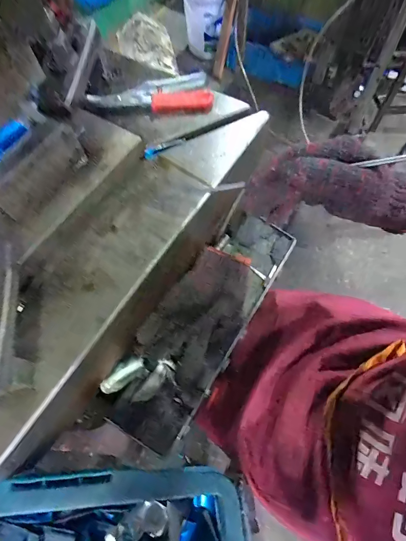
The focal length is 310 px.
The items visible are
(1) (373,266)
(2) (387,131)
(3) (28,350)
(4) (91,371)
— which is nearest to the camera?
(3) (28,350)

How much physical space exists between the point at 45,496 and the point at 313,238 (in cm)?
107.6

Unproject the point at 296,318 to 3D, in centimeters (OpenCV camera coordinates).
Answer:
(17.4, 8.9, 58.2)

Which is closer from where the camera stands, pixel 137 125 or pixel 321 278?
pixel 137 125

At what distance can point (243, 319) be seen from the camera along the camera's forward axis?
18.98 inches

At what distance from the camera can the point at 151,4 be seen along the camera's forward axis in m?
2.128

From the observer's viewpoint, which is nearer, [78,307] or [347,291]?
[78,307]

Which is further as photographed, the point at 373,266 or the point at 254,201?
the point at 373,266

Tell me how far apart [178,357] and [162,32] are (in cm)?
212.5

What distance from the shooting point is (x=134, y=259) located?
0.372 metres

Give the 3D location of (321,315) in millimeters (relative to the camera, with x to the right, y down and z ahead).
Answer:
(199, 76, 528)

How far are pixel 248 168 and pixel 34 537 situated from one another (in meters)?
0.575

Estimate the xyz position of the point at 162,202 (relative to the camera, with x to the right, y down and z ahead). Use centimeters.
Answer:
(-5.3, -8.9, 40.8)

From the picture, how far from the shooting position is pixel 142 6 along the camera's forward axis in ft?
6.908

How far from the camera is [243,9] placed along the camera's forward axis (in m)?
1.474

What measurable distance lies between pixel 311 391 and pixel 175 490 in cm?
26.3

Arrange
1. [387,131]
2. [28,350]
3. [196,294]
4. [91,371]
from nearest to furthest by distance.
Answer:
[28,350]
[91,371]
[196,294]
[387,131]

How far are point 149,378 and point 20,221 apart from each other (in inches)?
9.98

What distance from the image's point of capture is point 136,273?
0.365 metres

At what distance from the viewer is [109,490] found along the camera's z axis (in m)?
0.312

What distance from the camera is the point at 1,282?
31.1 centimetres

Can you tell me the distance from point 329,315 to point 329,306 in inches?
0.98

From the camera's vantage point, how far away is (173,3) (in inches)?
82.08
